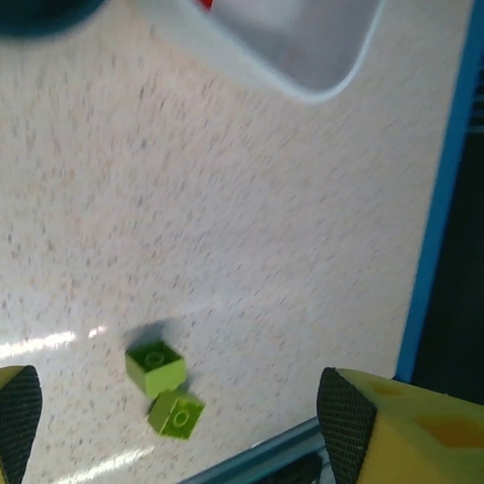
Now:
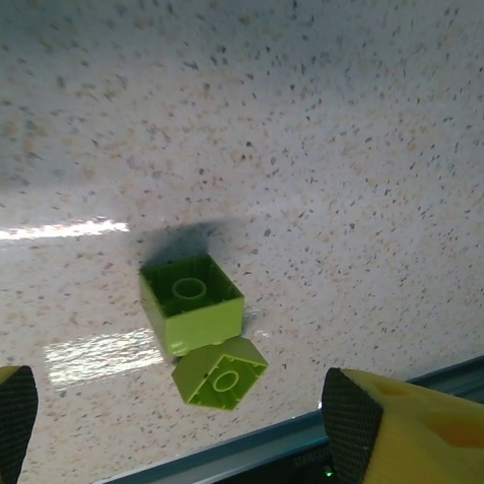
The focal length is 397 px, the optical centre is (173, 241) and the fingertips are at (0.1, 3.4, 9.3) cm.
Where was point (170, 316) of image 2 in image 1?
[147, 371]
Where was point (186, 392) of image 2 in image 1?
[158, 426]
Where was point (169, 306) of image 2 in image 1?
[146, 367]
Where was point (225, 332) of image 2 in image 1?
[177, 380]
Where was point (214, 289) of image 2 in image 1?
[168, 357]
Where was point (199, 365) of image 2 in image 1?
[164, 406]
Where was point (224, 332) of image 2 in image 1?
[176, 380]
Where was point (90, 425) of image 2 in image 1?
[97, 466]
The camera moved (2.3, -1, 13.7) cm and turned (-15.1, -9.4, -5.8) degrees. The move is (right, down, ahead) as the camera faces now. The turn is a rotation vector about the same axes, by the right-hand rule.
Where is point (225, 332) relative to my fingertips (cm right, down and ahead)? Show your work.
Same point in image 1: (177, 380)
Lens distortion: small
Without the rotation = (177, 380) rotated by (15.1, 9.4, 5.8) degrees = (233, 274)
Parallax in y = 274 - 332 = -58 px
Pixels from centre = 274 - 241 = 33 px
Depth = (focal length * move down - pixels from centre * move ahead) / parallax = (397 * (-1) - 33 * 13.7) / (-58) = (-397 - 452.1) / (-58) = -849.1 / (-58) = 14.6 cm
Right of the camera = (x - centre x) * depth / focal length = (225 - 173) * 14.6 / 397 = 1.9 cm
Down from the camera = (y - centre y) * depth / focal length = (332 - 241) * 14.6 / 397 = 3.3 cm
Offset = (right, down, depth) - fingertips = (1.9, 3.3, 14.6) - (0.1, 3.4, 9.3) = (1.8, -0.1, 5.3) cm
Would the fingertips close on that exact spot? no
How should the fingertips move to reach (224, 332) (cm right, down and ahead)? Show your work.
Same point in image 1: (176, 380)
Lens distortion: small
Without the rotation = (176, 380) rotated by (15.1, 9.4, 5.8) degrees = (232, 274)
Parallax in y = 274 - 332 = -58 px
Pixels from centre = 274 - 241 = 33 px
Depth = (focal length * move down - pixels from centre * move ahead) / parallax = (397 * (-1) - 33 * 13.7) / (-58) = (-397 - 452.1) / (-58) = -849.1 / (-58) = 14.6 cm
Right of the camera = (x - centre x) * depth / focal length = (224 - 173) * 14.6 / 397 = 1.9 cm
Down from the camera = (y - centre y) * depth / focal length = (332 - 241) * 14.6 / 397 = 3.3 cm
Offset = (right, down, depth) - fingertips = (1.9, 3.3, 14.6) - (0.1, 3.4, 9.3) = (1.8, -0.1, 5.3) cm
Would the fingertips close on that exact spot? no
